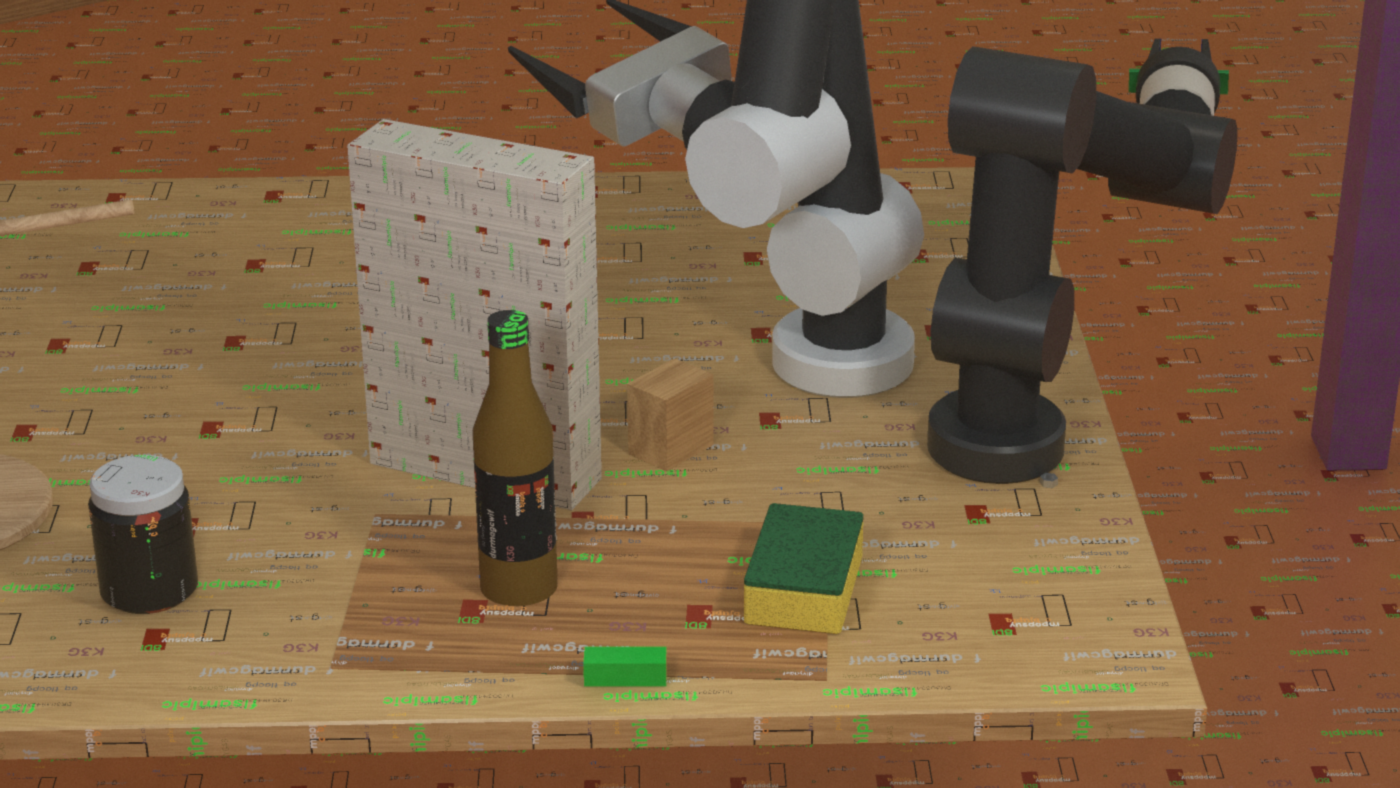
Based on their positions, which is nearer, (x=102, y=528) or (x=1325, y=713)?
(x=102, y=528)

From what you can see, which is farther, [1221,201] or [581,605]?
[1221,201]

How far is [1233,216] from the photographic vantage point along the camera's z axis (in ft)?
13.875

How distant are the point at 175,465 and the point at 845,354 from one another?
0.610 m

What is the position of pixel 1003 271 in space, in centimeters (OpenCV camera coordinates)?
(24.3, -9.8, 213.7)

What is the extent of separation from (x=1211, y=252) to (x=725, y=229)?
5.475 ft

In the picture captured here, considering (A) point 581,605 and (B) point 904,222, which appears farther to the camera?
(B) point 904,222

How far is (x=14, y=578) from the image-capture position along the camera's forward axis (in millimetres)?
2079

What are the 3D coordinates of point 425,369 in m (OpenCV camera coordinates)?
(-0.222, -0.020, 2.161)

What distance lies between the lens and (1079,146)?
2.115 metres

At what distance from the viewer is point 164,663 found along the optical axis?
1.976 metres

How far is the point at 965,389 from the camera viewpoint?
220.2 centimetres

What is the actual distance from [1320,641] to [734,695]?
4.712ft

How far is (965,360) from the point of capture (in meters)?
2.179

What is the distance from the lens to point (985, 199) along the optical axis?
212.4cm

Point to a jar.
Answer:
(142,534)

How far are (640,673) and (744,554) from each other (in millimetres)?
196

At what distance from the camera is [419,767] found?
297.0 centimetres
